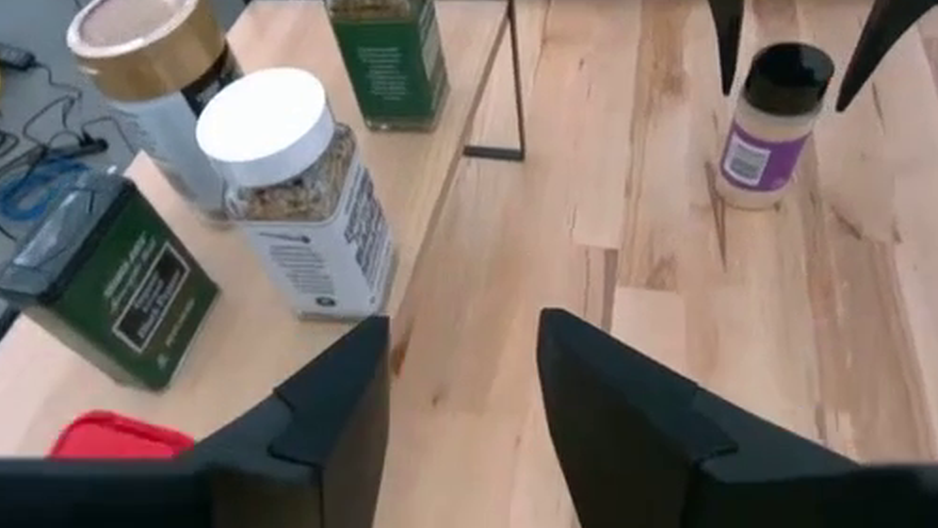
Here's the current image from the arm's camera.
For the tan cylinder to end up at the green-lidded jar near (377, 14), does it shift right or left?
right
To bring the tan cylinder to the white-lidded jar near (296, 198), should the robot move it toward the left or the right side of the image?
right
The green-lidded jar near (377, 14) remains still. In the picture, must the white-lidded jar near (296, 198) travel down or up to get to it?
up
Picture-wise, is the tan cylinder up or down from the white-lidded jar near (296, 198)?
up
